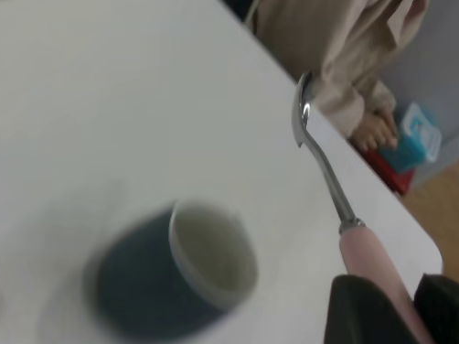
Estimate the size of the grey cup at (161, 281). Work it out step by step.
Physical span ≈ 11.3 cm
Edges: (103, 313), (246, 235)
Span in the image = √((246 − 103)² + (313 − 235)²) = 163 px
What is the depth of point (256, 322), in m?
0.49
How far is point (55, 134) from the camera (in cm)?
44.6
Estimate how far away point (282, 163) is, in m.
0.67
